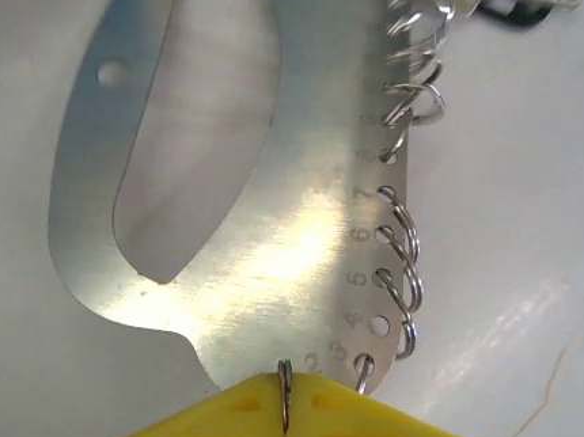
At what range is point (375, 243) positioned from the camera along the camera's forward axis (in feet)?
0.49

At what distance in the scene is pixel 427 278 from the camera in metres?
0.16

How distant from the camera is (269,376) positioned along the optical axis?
0.09m

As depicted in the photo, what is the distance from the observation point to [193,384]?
145mm

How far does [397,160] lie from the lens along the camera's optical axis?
0.16m

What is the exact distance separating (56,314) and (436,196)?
11.3cm

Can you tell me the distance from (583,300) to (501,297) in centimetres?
2.6

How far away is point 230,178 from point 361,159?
0.04 m

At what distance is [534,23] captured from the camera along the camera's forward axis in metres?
0.17

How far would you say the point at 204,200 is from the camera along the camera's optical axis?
0.494 ft

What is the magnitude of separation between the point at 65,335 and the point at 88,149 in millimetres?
51

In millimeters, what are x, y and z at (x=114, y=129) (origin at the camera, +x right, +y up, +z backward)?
(-50, 25, -149)

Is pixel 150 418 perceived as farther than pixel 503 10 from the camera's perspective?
No

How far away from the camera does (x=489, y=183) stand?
6.41 inches

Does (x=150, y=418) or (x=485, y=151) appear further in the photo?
(x=485, y=151)

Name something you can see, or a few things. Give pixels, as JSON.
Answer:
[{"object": "keyring", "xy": [306, 221]}]

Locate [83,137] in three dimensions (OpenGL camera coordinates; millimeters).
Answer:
(-58, 23, -148)

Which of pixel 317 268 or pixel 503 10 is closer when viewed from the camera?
pixel 317 268
